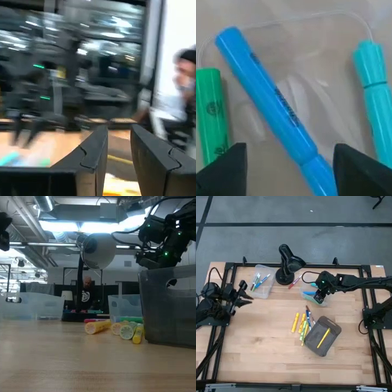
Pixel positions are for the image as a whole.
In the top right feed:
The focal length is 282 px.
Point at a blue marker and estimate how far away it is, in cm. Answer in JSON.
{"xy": [267, 111], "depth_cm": 16.0}
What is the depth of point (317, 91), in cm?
18.1
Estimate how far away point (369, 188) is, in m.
0.079
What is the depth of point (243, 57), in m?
0.163
